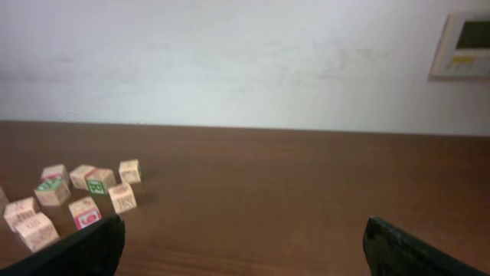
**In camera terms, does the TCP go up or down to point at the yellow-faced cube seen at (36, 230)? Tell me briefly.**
Down, in the image.

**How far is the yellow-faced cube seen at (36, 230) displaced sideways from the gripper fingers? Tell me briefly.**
It's 0.26 metres left.

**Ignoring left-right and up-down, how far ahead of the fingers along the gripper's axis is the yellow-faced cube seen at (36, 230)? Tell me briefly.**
That'd be 0.16 metres.

